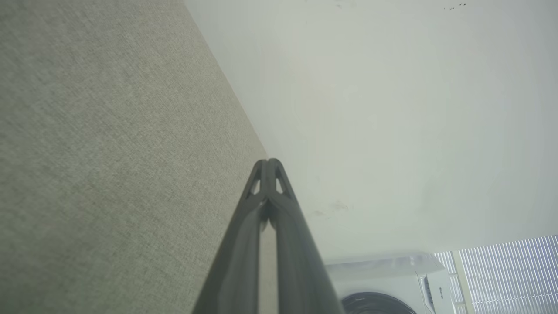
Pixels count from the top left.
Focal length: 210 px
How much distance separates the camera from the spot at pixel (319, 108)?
Depth: 64.0 cm.

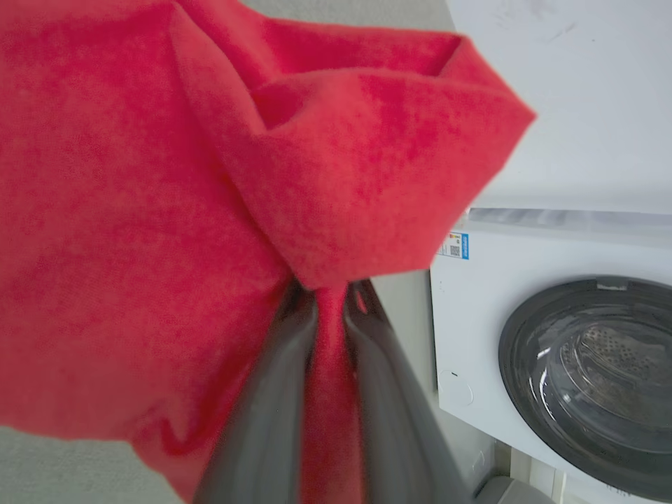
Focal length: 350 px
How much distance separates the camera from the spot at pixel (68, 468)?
Depth: 16.2 cm.

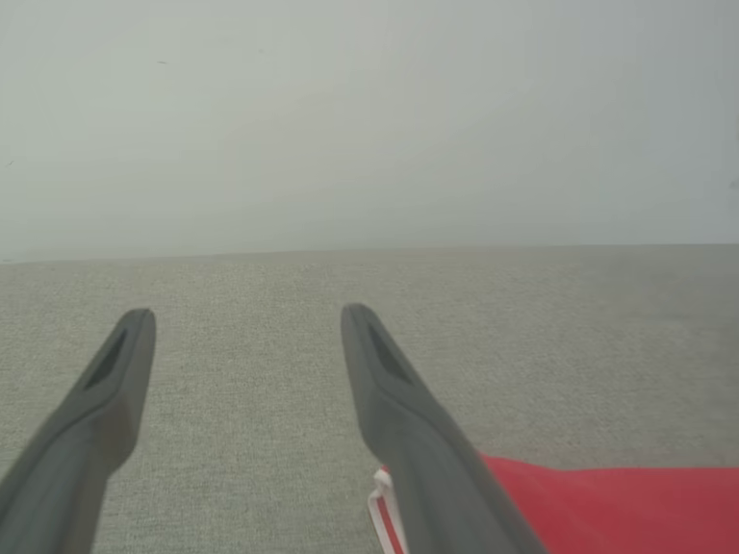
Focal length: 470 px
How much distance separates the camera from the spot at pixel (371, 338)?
Depth: 9.4 cm.

